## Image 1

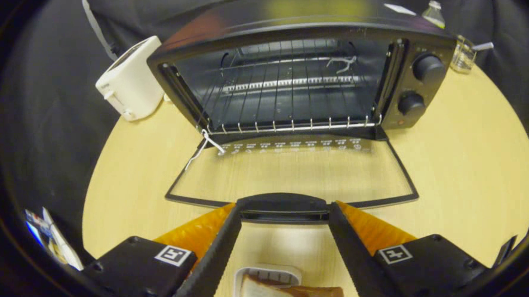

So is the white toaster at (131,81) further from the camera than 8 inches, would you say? Yes
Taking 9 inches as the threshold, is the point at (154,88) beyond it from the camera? Yes
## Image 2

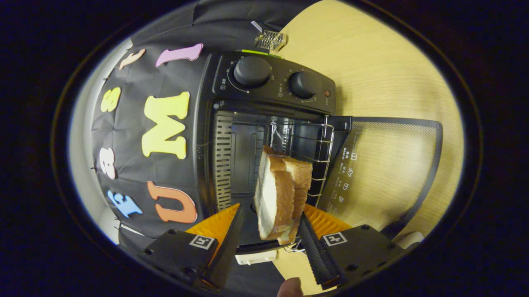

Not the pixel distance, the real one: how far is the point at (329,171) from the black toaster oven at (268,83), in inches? Around 6.0 inches
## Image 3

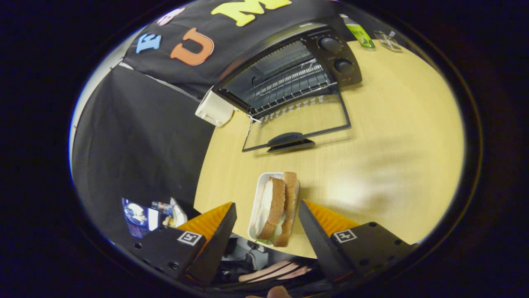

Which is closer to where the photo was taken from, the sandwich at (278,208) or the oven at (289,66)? The sandwich
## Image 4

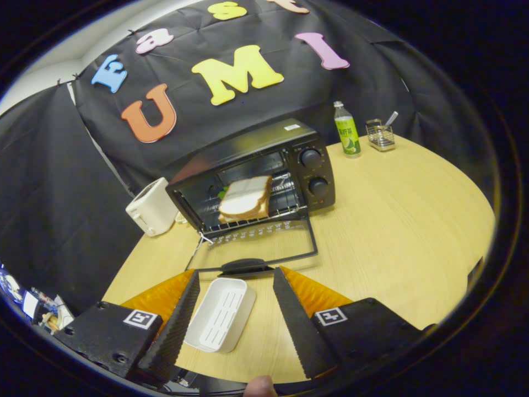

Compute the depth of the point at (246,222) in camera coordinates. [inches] Around 15.2 inches
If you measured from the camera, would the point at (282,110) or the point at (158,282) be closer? The point at (158,282)
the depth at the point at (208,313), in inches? Around 8.6 inches
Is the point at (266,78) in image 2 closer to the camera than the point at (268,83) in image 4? Yes
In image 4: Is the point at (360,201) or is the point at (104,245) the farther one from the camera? The point at (104,245)
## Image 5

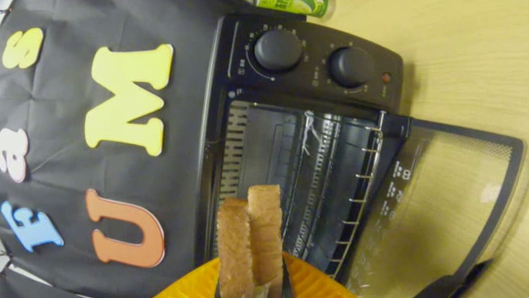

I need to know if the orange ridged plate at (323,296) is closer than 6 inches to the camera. Yes
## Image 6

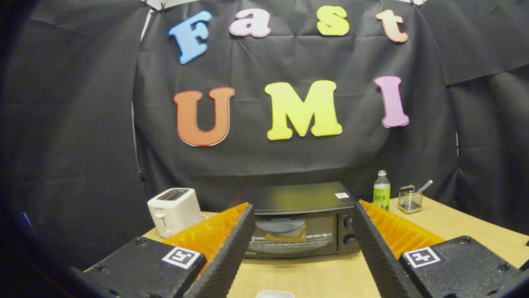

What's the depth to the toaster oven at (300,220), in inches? Around 16.5 inches
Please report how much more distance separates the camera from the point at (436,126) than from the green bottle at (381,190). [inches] Around 7.0 inches
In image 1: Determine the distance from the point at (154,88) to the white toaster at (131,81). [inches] Around 3.1 inches
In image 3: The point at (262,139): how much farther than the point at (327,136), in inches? Around 4.9 inches
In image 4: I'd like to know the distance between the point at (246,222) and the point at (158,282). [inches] Around 11.2 inches
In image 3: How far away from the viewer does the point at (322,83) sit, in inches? Around 10.2 inches
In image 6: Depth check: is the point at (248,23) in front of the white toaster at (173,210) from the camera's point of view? No
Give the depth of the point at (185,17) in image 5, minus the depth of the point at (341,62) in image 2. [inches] 18.0 inches
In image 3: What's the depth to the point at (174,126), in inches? Around 29.9 inches
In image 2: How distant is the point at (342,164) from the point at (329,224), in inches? Around 4.4 inches
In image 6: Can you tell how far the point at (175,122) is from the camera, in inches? Around 37.4 inches
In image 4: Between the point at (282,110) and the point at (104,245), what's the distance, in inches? Around 44.8 inches
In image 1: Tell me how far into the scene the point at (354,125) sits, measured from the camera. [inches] Around 9.6 inches
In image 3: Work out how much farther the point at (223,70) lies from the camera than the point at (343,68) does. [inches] Around 18.1 inches
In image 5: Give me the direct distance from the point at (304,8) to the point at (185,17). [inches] Around 16.1 inches
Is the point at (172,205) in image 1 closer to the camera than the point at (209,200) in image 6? Yes
